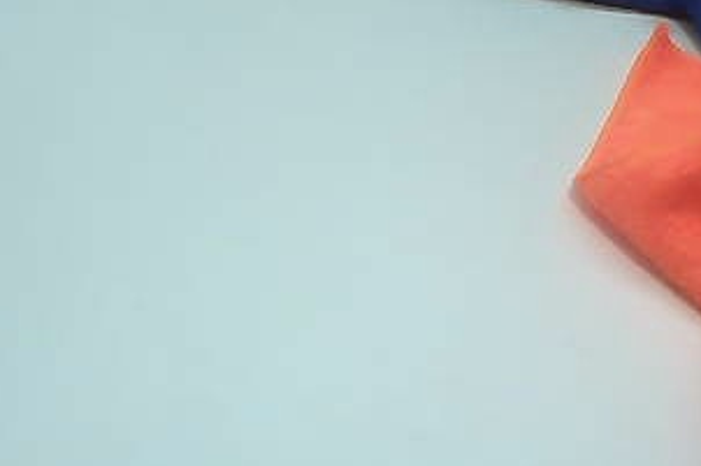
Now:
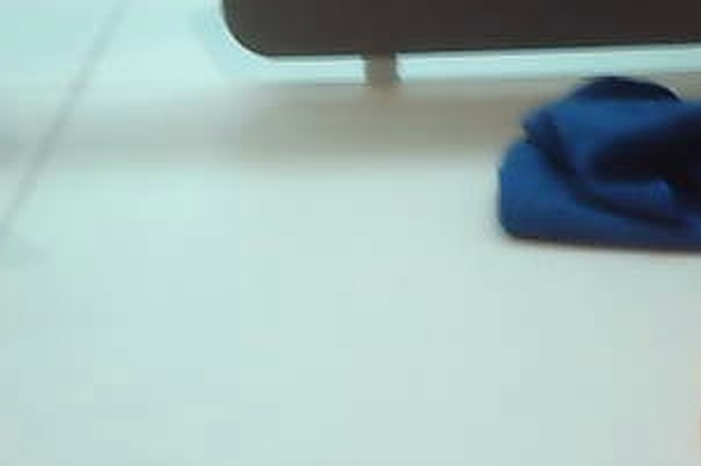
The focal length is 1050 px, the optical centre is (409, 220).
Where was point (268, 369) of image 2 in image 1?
[132, 78]
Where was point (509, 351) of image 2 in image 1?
[391, 89]
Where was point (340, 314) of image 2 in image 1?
[219, 26]
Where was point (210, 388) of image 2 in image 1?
[67, 90]
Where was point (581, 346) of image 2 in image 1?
[466, 93]
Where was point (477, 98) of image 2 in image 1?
out of view
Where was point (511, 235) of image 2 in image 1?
out of view
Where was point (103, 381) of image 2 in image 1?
out of view
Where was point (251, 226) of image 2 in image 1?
out of view
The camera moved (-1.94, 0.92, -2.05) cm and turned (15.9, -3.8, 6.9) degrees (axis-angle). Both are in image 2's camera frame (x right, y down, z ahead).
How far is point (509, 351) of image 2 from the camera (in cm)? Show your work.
Match in image 1: (391, 89)
Lens distortion: small
Corrected for the turn = (391, 89) rotated by (-15.9, 3.8, -6.9) degrees = (463, 381)
Disparity in x = 463 − 509 = -46 px
Pixels from centre = 463 − 409 = 54 px
Depth = (focal length × move right − pixels from centre × move ahead) / disparity = (1050 × (-1.94) − 54 × (-2.05)) / (-46) = (-2037 − (-110.7)) / (-46) = -1926.3 / (-46) = 41.9 cm
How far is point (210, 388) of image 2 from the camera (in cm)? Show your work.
Match in image 1: (67, 90)
Lens distortion: small
Corrected for the turn = (67, 90) rotated by (-15.9, 3.8, -6.9) degrees = (145, 420)
Disparity in x = 145 − 210 = -65 px
Pixels from centre = 145 − 409 = -264 px
Depth = (focal length × move right − pixels from centre × move ahead) / disparity = (1050 × (-1.94) − (-264) × (-2.05)) / (-65) = (-2037 − 541.2) / (-65) = -2578.2 / (-65) = 39.7 cm
